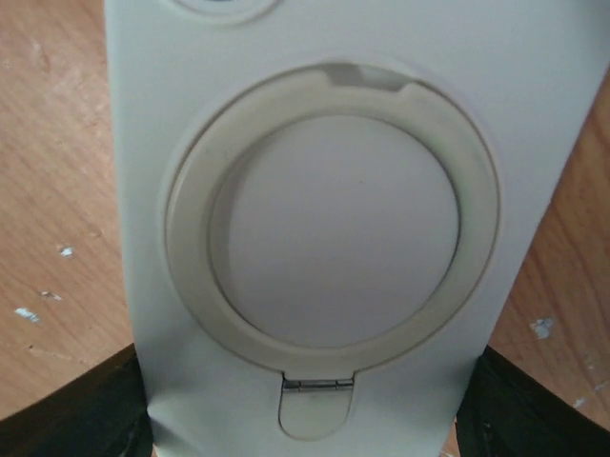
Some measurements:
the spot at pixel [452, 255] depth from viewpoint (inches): 2.7
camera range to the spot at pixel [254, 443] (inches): 3.3
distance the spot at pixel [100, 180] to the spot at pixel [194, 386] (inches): 2.0
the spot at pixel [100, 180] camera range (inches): 3.3
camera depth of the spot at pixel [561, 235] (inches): 3.1
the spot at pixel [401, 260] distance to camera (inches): 2.7
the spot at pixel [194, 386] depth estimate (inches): 3.0
